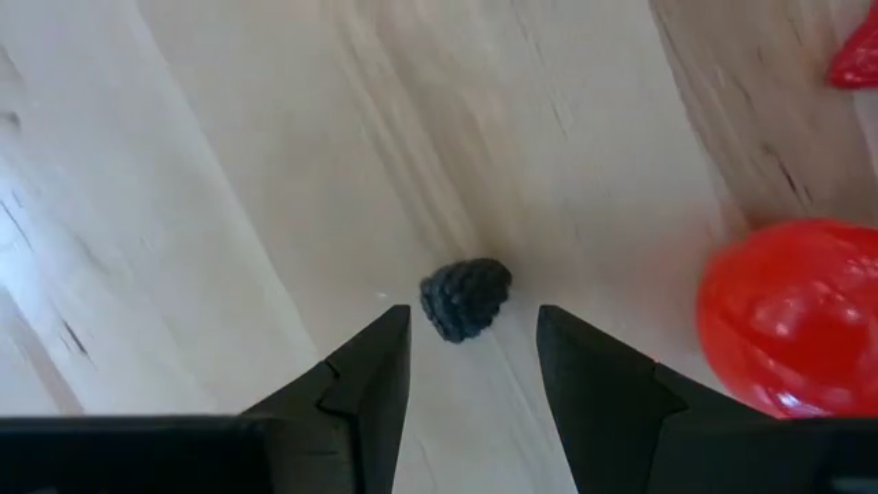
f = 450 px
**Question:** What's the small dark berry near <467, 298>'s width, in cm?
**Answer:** Probably around 3 cm.

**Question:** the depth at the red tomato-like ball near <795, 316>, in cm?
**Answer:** I'd estimate 11 cm.

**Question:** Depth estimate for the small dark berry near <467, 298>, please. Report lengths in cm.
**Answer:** Looks like 13 cm.

